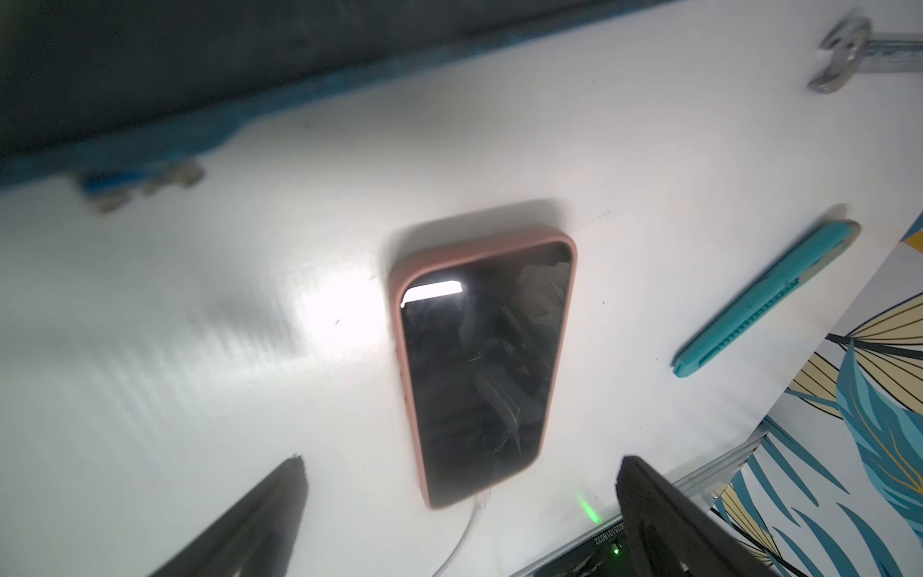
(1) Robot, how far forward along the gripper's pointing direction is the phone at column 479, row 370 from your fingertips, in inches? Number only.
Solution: 1.7
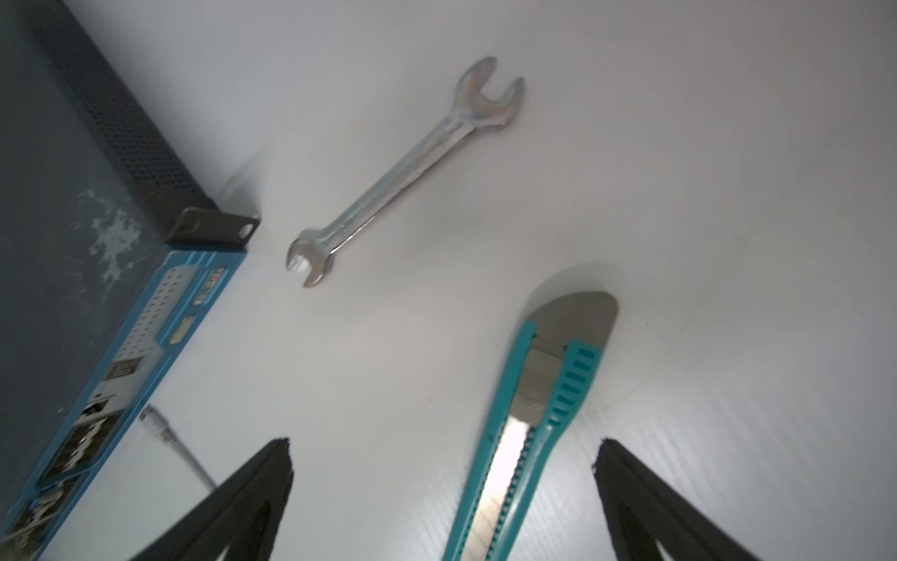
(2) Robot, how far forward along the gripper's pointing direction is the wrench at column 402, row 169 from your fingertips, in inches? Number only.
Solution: 4.2
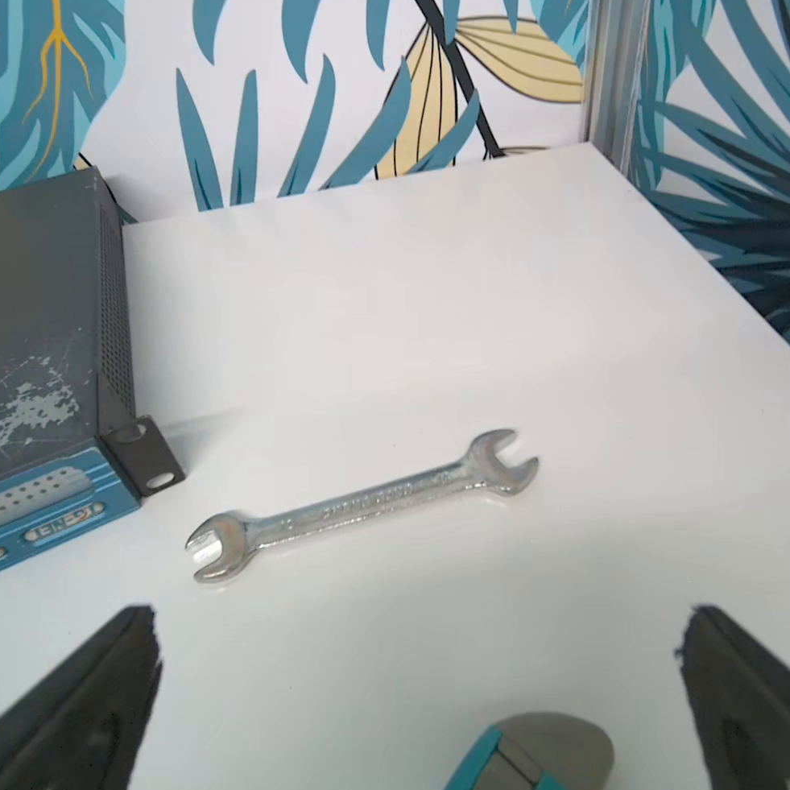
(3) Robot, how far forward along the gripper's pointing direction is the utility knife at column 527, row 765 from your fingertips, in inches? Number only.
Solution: 0.9
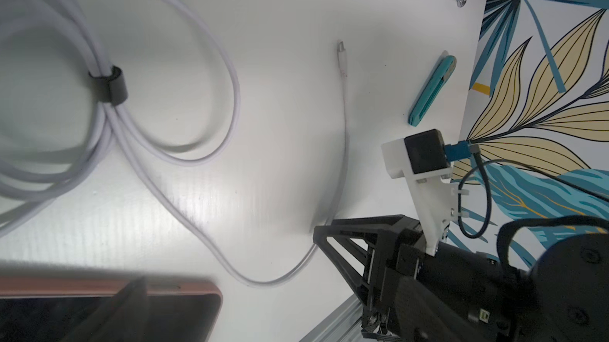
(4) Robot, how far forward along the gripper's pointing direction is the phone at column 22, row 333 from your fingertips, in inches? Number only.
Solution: 0.5
